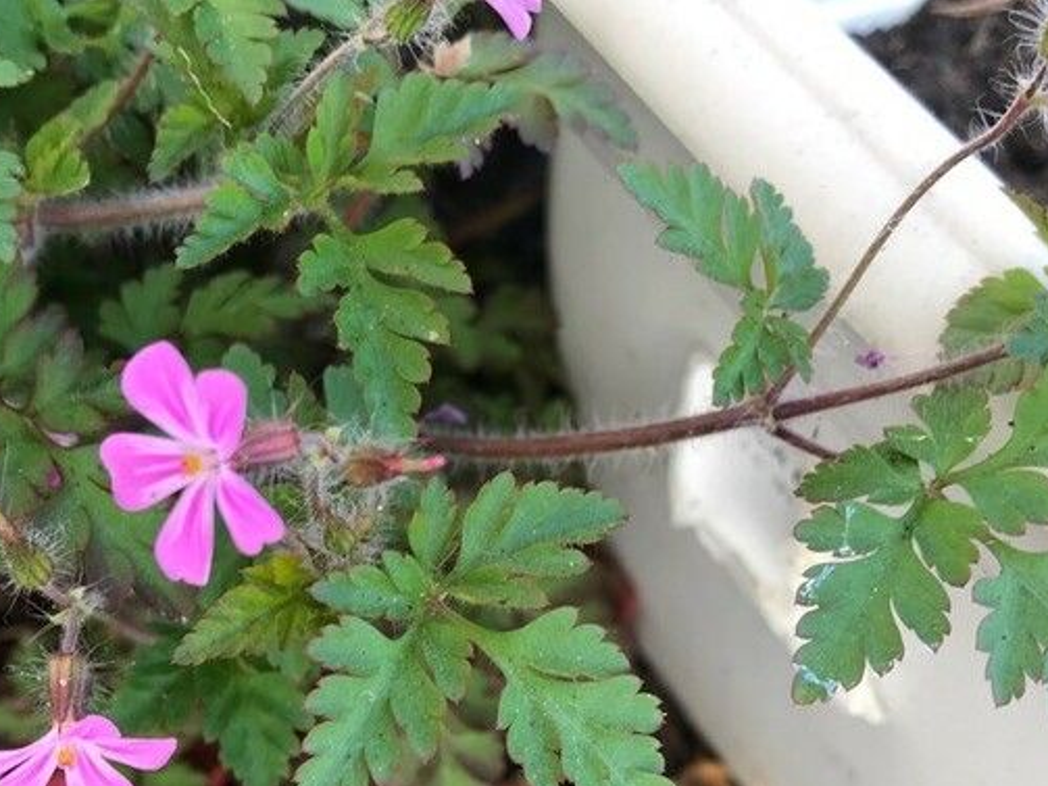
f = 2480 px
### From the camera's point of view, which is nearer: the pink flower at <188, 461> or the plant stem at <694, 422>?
The pink flower

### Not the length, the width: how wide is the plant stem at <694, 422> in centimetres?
0.2 centimeters

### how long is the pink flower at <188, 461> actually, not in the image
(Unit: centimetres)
1.7 centimeters

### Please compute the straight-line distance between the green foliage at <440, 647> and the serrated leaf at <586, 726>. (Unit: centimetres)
1.3 centimeters

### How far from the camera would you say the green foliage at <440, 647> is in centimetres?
18.6 centimeters

